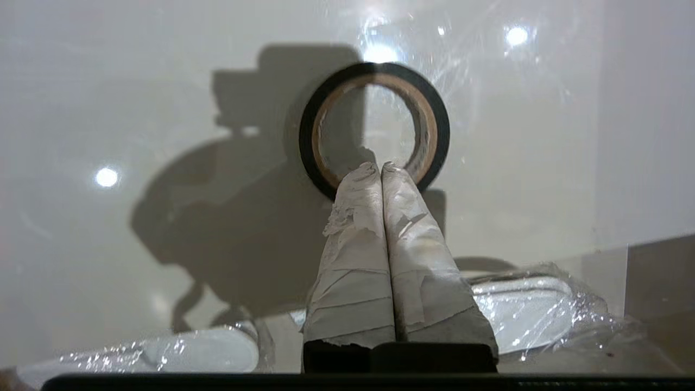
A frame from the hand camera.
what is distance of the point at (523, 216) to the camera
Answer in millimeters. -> roughly 373mm
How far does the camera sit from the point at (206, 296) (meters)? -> roughly 0.387m
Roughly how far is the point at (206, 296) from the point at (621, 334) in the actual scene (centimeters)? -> roughly 48.5cm
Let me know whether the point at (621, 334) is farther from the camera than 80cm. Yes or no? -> no
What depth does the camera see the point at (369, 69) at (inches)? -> roughly 12.6in
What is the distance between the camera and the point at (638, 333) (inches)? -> roughly 16.1in
